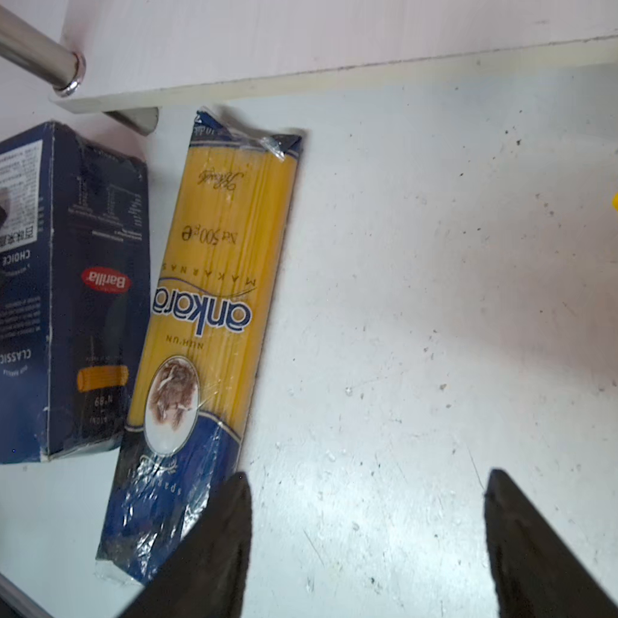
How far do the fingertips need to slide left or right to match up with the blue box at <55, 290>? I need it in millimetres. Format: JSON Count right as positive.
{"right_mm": -188}

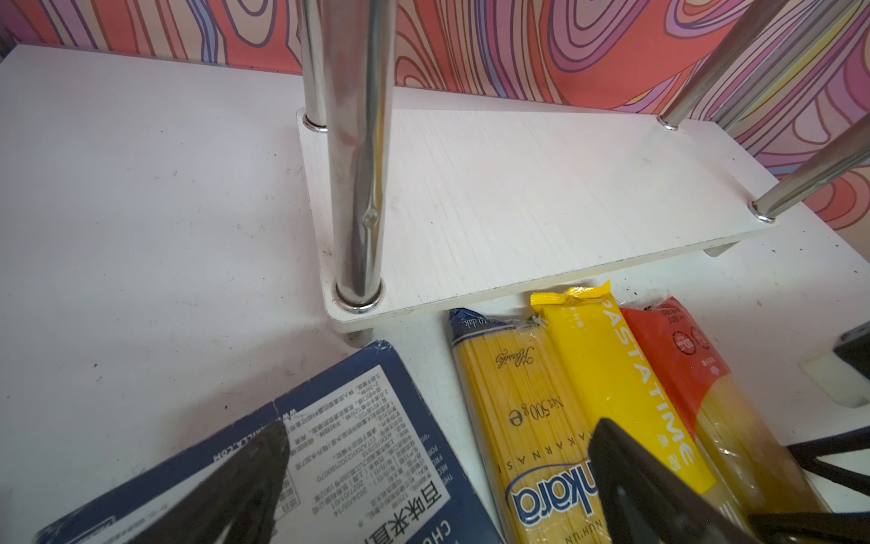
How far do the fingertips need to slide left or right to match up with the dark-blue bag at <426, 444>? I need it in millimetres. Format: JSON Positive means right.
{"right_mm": -5}

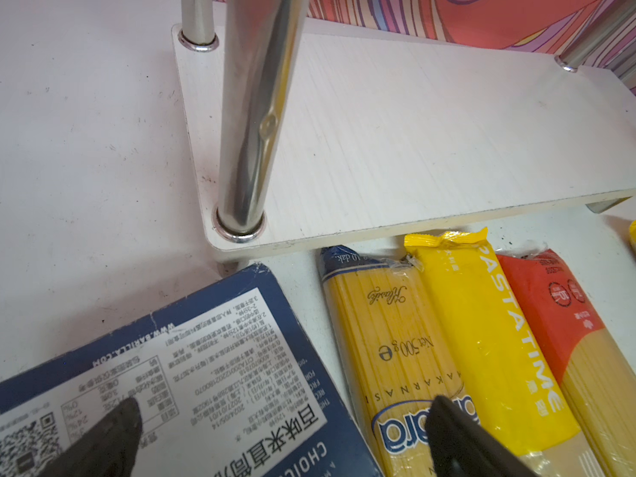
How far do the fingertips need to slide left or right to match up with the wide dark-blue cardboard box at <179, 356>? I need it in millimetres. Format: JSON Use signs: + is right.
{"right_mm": -44}

